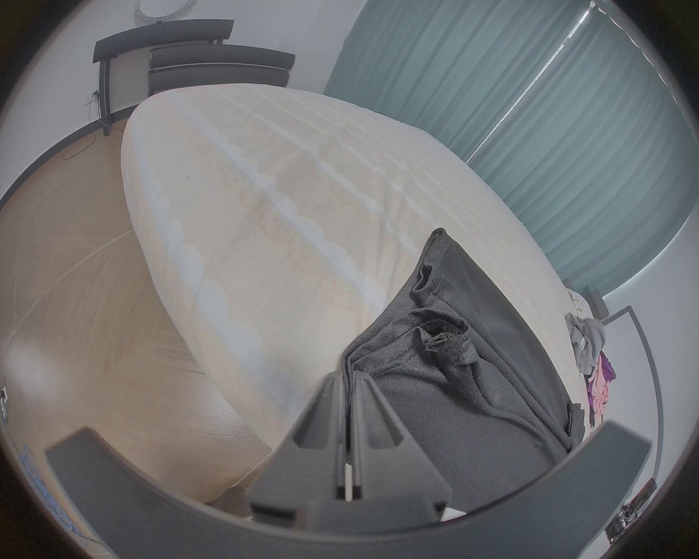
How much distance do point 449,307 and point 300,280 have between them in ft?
0.336

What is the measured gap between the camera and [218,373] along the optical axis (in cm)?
7.3

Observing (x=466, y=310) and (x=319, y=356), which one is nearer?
(x=319, y=356)

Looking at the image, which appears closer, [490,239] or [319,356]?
[319,356]

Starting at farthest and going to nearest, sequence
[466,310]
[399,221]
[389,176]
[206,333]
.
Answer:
[389,176] > [399,221] > [466,310] > [206,333]

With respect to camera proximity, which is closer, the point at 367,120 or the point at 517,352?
the point at 517,352

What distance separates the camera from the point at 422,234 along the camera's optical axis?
0.190 meters

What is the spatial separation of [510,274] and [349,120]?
1.443ft

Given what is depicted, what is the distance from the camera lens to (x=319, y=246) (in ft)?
0.403

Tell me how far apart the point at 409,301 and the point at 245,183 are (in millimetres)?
145

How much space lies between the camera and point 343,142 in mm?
237

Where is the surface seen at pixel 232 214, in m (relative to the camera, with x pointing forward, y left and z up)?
(0.105, 0.074, 0.041)

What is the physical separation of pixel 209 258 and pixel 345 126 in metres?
0.344

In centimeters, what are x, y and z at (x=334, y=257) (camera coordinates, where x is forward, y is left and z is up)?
(12.4, 1.0, 1.5)

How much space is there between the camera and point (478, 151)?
1.070 meters

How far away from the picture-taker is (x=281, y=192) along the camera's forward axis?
0.132 m

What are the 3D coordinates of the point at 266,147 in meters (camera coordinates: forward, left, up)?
(0.154, 0.082, 0.130)

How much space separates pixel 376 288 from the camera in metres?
0.125

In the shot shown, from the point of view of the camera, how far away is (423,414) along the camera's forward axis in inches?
3.66

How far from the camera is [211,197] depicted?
0.341 ft

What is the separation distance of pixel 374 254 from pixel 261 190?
3.84 inches

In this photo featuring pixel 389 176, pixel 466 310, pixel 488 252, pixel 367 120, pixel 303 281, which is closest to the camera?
pixel 303 281

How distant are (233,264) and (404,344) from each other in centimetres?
10.6
